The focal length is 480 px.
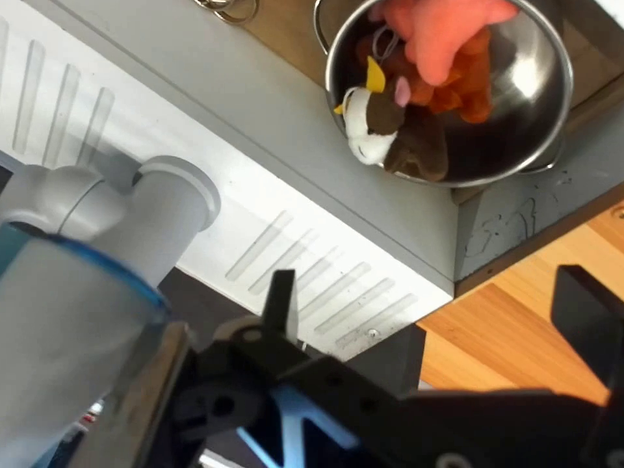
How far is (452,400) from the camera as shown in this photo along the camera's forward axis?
9.0 centimetres

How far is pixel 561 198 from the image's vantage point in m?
0.239

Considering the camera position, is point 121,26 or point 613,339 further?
point 121,26

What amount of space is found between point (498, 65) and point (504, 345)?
0.532 ft

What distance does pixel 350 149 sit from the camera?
0.837 feet

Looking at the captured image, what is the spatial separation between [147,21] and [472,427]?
0.789ft

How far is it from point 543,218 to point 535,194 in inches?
1.01

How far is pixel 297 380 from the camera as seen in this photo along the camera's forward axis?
3.56 inches

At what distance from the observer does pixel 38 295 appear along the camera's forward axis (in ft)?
0.342

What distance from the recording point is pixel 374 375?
0.292 meters

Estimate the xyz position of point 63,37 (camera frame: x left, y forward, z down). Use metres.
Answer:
(0.110, 0.222, -0.088)

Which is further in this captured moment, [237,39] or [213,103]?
[237,39]

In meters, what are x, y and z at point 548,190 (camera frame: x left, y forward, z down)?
(-0.130, 0.252, -0.024)

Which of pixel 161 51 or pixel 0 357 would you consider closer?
pixel 0 357

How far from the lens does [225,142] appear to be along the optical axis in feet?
0.776

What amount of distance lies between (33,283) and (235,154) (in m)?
0.145

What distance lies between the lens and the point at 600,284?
13.4 cm
